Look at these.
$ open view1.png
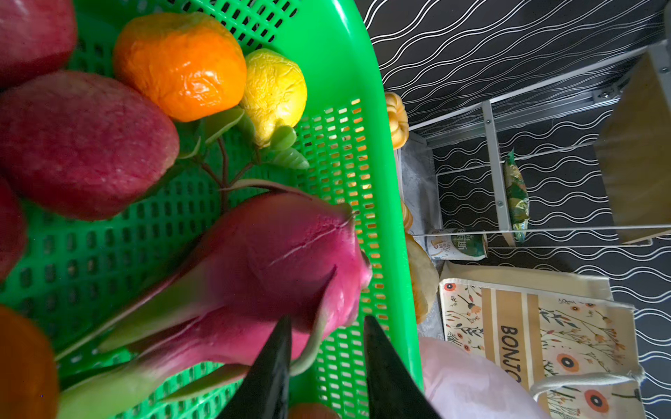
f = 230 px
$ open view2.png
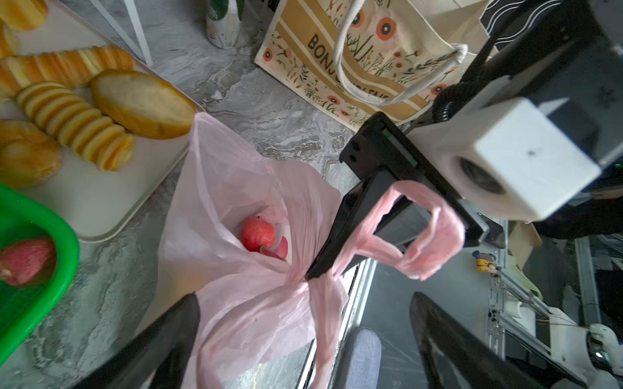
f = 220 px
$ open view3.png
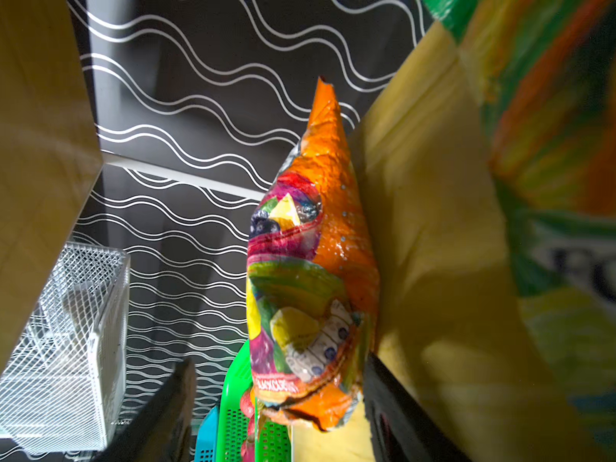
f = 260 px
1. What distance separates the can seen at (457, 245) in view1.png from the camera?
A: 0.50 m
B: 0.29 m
A
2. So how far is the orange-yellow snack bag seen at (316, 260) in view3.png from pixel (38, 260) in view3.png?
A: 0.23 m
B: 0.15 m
B
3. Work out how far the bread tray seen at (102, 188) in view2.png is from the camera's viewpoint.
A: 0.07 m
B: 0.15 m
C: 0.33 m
C
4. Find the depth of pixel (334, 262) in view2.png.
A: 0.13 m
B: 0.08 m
A
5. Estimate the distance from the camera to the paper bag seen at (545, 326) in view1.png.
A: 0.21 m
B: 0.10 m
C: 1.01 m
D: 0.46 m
D
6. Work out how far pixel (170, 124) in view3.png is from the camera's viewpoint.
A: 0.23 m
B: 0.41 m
A
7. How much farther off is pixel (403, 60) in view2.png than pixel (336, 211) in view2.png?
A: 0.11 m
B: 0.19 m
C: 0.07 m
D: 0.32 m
B
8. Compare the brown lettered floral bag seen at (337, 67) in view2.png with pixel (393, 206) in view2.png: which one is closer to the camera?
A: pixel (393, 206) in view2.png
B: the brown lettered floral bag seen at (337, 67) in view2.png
A
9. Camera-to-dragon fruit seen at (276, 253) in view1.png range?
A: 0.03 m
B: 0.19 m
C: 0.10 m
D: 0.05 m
C
